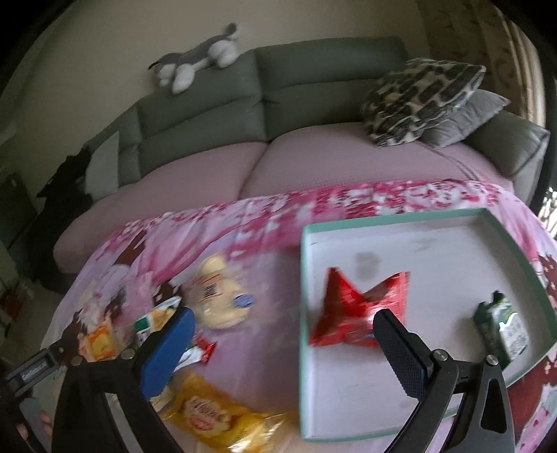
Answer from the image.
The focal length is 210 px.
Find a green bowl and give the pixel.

green bowl not visible

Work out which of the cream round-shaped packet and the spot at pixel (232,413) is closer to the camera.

the spot at pixel (232,413)

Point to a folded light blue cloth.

not in view

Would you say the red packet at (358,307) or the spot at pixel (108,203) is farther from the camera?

the spot at pixel (108,203)

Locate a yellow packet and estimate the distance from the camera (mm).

(216,418), 108 mm

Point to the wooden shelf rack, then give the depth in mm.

wooden shelf rack not found

